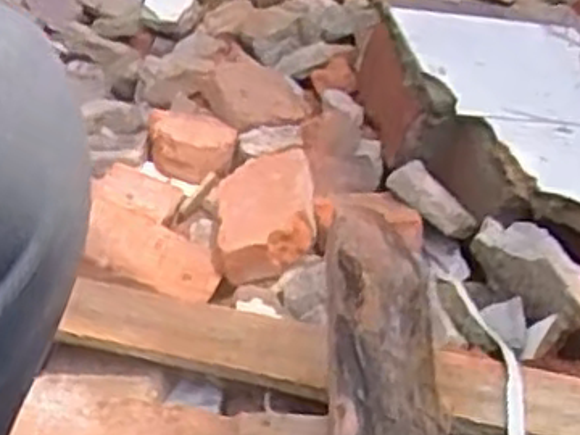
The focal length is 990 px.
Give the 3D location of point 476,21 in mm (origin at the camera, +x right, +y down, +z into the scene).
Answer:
(199, -210, 1083)

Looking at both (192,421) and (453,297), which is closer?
(192,421)

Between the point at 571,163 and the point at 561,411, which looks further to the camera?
the point at 571,163

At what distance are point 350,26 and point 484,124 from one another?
293 mm

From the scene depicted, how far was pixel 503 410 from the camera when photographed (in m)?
0.674

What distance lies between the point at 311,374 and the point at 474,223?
0.863 ft

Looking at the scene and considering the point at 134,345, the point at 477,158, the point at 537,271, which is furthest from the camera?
the point at 477,158

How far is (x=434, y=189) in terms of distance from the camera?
91.5 centimetres

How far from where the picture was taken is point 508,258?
0.841 m

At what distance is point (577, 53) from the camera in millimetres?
1060

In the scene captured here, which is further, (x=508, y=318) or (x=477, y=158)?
(x=477, y=158)

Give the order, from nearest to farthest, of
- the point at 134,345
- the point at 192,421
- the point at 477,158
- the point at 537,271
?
the point at 192,421 → the point at 134,345 → the point at 537,271 → the point at 477,158

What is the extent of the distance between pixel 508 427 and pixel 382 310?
5.49 inches

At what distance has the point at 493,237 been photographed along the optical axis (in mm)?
858

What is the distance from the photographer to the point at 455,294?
838 millimetres

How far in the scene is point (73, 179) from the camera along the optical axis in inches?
10.70

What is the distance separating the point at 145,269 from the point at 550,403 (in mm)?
350

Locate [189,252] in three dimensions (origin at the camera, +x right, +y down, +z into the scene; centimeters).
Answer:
(-8.9, 3.1, 86.8)

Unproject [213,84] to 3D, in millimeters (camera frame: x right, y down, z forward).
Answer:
(-82, -142, 1060)

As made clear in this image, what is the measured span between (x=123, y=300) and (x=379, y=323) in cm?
25.0

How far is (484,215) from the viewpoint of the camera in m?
0.901

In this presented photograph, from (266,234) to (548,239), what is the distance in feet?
0.771

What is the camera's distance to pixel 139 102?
1066 mm
